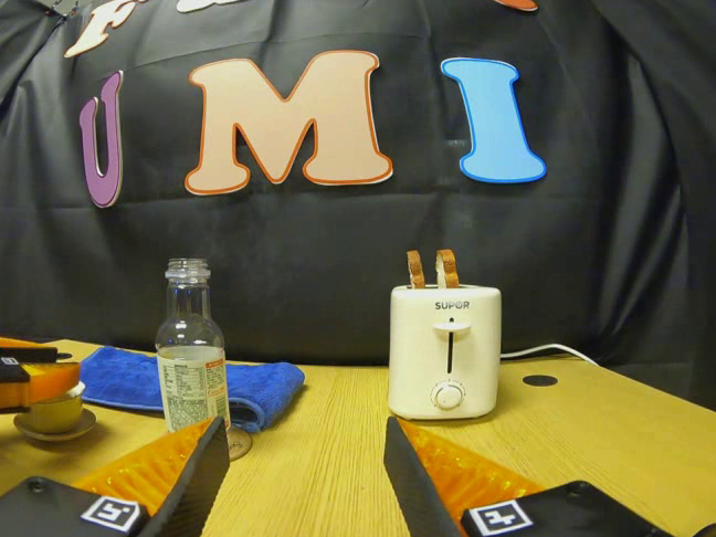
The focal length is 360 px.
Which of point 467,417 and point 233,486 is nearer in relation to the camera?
point 233,486

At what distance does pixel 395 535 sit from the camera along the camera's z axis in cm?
16.3

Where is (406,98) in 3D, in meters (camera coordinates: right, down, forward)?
(0.092, -0.337, 0.550)

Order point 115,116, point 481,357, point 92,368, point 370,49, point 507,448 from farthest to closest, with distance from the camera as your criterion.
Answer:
point 370,49
point 115,116
point 92,368
point 481,357
point 507,448

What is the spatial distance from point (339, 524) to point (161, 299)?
0.590 meters

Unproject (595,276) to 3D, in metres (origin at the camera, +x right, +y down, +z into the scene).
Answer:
(0.422, 0.015, 0.521)

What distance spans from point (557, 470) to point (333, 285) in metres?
0.448

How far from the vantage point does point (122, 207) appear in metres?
0.598

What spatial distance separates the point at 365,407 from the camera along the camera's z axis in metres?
0.412

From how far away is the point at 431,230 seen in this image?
1.814ft

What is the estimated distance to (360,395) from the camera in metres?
0.458

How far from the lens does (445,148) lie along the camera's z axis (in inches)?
21.48

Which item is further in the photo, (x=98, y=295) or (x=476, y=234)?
(x=98, y=295)

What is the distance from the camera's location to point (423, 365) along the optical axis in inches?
13.56

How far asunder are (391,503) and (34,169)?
108.7cm

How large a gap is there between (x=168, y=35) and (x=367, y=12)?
491 mm

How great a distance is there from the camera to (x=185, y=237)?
59.2 centimetres

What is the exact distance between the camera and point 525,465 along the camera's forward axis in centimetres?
23.5

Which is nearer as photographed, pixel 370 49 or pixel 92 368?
pixel 92 368

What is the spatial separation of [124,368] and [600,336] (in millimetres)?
793

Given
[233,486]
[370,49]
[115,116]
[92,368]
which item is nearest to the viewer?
[233,486]

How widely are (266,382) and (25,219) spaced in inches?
30.81

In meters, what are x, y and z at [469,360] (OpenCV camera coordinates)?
(0.114, 0.105, 0.333)
